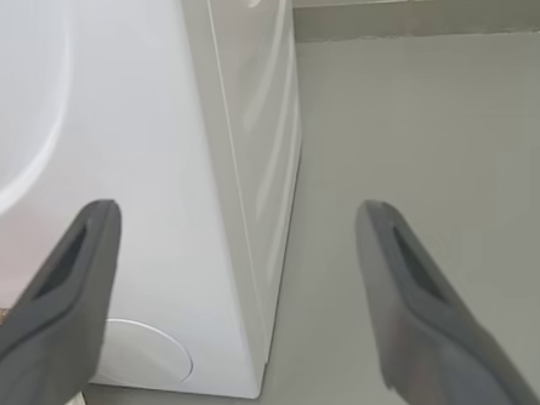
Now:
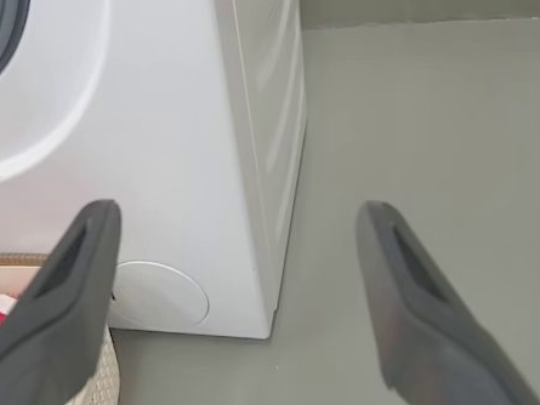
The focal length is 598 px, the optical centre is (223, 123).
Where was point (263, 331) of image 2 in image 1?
[253, 390]
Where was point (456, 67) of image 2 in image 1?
[459, 85]
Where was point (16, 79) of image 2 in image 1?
out of view
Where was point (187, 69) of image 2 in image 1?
[160, 120]
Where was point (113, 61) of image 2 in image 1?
[76, 109]
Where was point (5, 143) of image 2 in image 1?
out of view
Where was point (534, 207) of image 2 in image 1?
out of view
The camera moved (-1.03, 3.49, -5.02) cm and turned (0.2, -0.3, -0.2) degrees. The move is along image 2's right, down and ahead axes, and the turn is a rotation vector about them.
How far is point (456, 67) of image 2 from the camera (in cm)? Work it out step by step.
In image 1: (459, 85)
Lens distortion: small
Corrected for the turn = (459, 85) rotated by (-0.2, 0.3, 0.2) degrees = (463, 88)
Shift in y = 88 − 67 = 21 px
Pixels from centre = 88 − 123 = -35 px
Depth = (focal length × move down − pixels from centre × move ahead) ÷ shift = (598 × 3.49 − (-35) × (-5.02)) ÷ 21 = (2087.02 − 175.7) ÷ 21 = 1911.32 ÷ 21 = 91.0 cm
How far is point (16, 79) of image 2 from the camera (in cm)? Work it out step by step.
In image 1: out of view, so can't triangulate
Depth ≈ 45.3 cm
